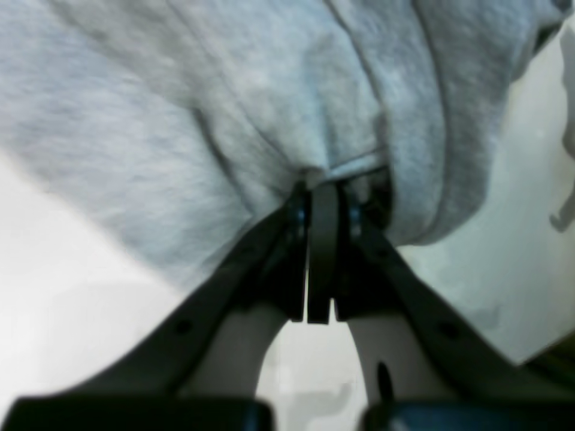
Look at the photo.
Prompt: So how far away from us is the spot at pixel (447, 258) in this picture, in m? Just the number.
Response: 0.210

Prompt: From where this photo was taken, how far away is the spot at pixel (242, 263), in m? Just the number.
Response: 0.083

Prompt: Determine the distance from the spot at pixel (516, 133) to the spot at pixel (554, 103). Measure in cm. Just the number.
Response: 4.4

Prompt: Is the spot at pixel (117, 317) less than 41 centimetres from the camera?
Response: yes

